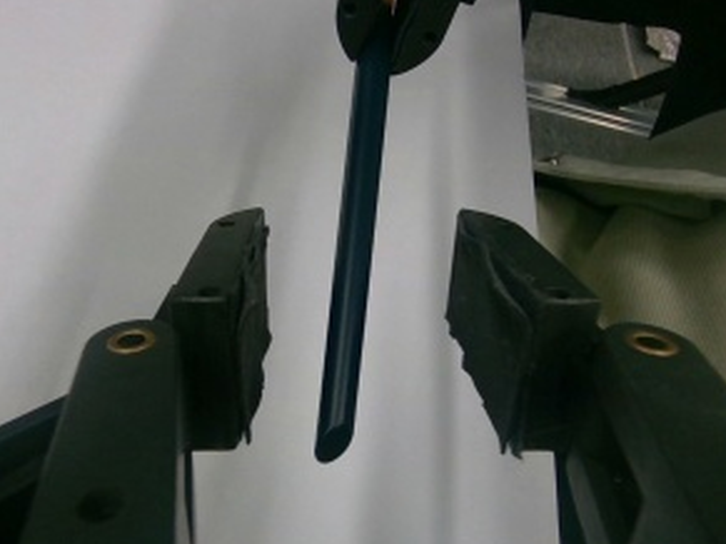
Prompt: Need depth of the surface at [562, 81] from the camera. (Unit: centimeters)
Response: 115.9 cm

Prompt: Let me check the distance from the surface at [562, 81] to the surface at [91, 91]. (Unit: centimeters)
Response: 111.4 cm

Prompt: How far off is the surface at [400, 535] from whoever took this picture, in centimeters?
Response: 17.1 cm

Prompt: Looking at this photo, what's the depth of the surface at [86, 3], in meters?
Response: 0.261 m

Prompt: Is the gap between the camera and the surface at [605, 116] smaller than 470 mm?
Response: no

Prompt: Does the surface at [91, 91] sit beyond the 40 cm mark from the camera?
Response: no

